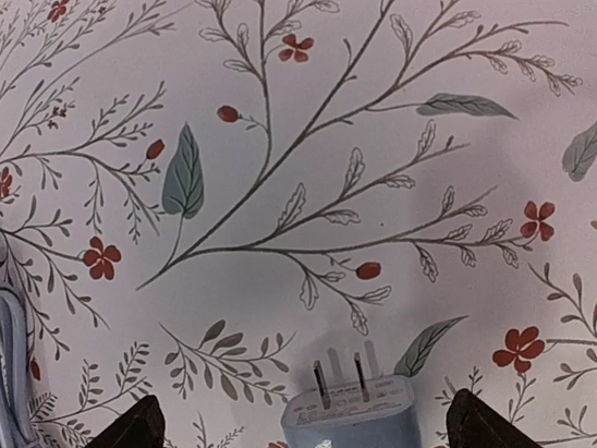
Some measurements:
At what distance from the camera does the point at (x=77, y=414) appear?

It's 141 millimeters away.

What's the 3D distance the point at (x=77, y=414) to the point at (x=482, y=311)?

Straight line: 182 millimeters.

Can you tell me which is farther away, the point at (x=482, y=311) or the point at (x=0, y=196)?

Probably the point at (x=0, y=196).

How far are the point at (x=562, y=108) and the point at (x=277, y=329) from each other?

About 130 millimeters apart.

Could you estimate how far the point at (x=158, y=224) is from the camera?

The depth is 130 millimeters.

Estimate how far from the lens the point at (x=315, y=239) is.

Looks like 121 millimeters.

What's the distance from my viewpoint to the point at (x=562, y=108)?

I'd estimate 106 millimeters.

